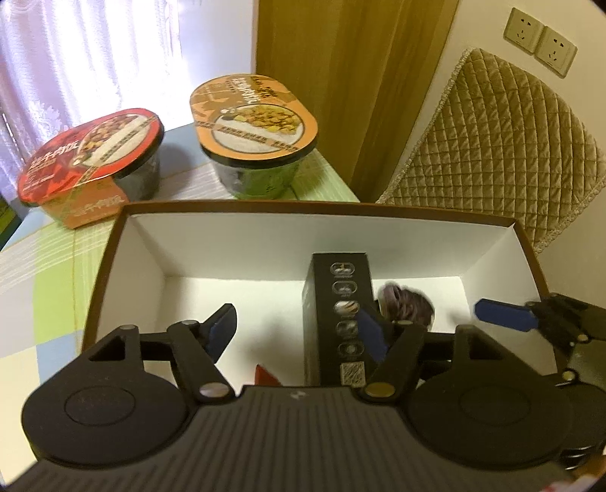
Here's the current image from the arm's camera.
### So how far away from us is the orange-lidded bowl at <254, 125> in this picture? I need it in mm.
The orange-lidded bowl at <254, 125> sits about 277 millimetres away.

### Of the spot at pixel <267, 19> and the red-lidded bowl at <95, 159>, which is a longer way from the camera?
The spot at pixel <267, 19> is the farther one.

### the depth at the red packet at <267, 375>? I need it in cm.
Its depth is about 22 centimetres.

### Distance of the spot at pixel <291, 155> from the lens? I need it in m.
Roughly 0.26 metres from the viewpoint.

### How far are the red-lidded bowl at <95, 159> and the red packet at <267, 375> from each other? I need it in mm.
Best guess: 274 millimetres.

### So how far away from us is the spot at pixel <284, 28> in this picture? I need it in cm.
Somewhere near 35 centimetres.

